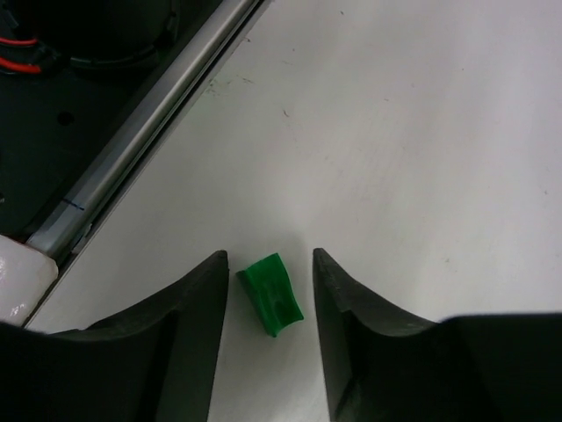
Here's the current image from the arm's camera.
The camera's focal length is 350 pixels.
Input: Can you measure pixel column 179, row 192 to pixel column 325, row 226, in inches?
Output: Straight line: 2.8 in.
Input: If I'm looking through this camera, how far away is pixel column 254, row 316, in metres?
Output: Approximately 0.152 m.
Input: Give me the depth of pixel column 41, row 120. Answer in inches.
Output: Its depth is about 5.5 in.
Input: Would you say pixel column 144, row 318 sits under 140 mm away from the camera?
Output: yes
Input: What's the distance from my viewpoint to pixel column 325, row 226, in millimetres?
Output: Its depth is about 171 mm.
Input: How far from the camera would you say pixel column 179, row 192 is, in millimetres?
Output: I'd say 154 mm.
